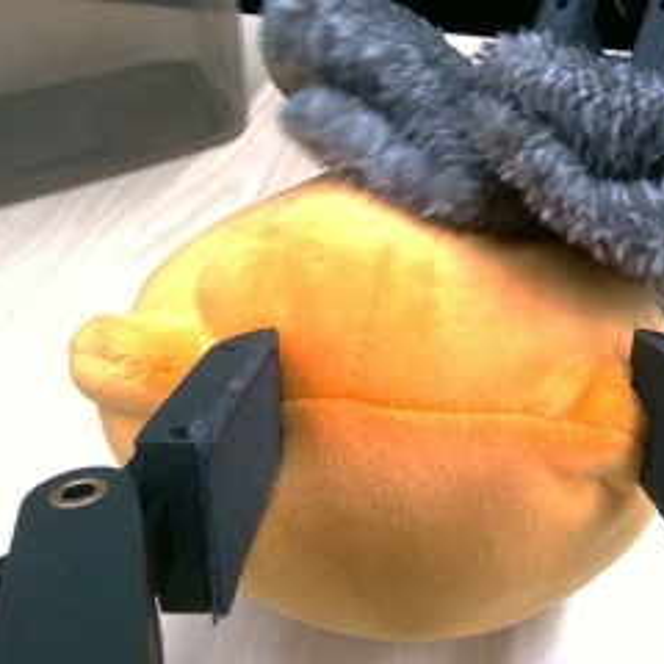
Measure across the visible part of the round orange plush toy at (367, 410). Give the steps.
Physical size ≈ 7.3 cm
Edge pixels: (302, 621), (425, 225)
Size in the image = √((425 − 302)² + (621 − 225)²) = 415 px
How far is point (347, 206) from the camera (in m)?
0.100
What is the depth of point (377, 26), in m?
0.105
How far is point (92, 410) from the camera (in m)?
0.209
